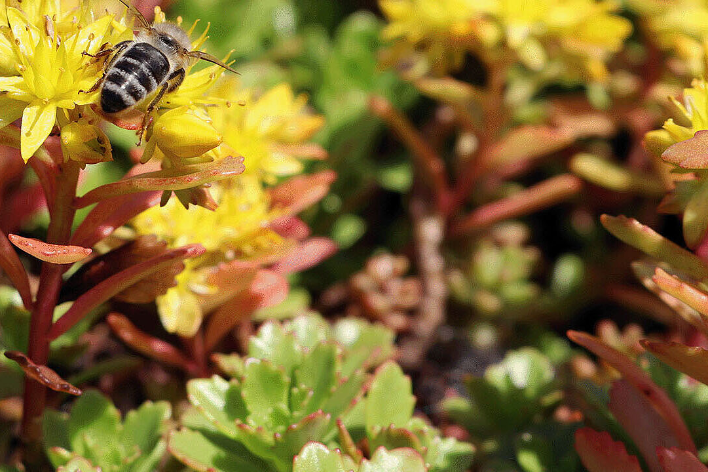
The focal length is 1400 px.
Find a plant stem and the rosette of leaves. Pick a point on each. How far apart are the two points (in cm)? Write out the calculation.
Plant stem: at (47, 297), depth ≈ 16.3 cm
Rosette of leaves: at (307, 404), depth ≈ 17.1 cm
Offset across the image ≈ 3.4 cm
Depth offset = 17.1 − 16.3 = 0.8 cm
Total distance = √(offset across the image² + depth offset²) = √(3.4² + 0.8²) = 3.5 cm
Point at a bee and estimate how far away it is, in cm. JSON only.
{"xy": [147, 65], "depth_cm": 15.3}
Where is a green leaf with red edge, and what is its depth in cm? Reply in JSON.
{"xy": [166, 180], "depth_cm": 14.7}
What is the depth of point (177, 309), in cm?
17.4
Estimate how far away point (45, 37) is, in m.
0.153
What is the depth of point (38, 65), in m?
0.151
